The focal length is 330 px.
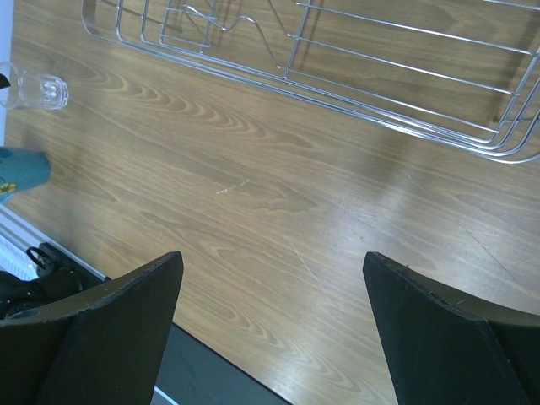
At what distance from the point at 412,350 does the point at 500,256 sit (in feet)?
0.828

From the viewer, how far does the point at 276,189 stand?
0.380 metres

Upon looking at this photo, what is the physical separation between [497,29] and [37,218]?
707mm

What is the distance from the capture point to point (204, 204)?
0.426 metres

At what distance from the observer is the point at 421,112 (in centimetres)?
30.6

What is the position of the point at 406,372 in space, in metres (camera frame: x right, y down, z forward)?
(0.044, 0.056, 0.108)

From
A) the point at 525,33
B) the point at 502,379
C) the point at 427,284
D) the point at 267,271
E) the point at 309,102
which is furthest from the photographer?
the point at 267,271

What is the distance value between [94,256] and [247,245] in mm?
293

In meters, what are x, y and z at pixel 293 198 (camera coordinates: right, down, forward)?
(0.022, -0.007, 0.373)

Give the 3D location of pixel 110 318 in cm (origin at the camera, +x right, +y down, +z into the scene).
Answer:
(-4.3, 3.0, 8.5)

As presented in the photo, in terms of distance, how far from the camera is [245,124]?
0.384 m

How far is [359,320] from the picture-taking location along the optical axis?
1.187 feet

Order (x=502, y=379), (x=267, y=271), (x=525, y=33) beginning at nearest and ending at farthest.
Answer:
(x=502, y=379) < (x=525, y=33) < (x=267, y=271)

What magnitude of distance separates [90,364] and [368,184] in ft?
0.985

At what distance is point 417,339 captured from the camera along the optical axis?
3.94 inches

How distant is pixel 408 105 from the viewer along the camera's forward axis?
308mm

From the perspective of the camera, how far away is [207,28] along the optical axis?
38.3 cm

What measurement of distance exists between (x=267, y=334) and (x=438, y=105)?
0.322 meters

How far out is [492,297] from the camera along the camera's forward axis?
0.999ft

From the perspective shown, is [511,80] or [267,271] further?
[267,271]

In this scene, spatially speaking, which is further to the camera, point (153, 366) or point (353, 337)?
point (353, 337)

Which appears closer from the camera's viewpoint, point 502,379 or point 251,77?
point 502,379

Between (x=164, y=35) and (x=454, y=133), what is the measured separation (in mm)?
355
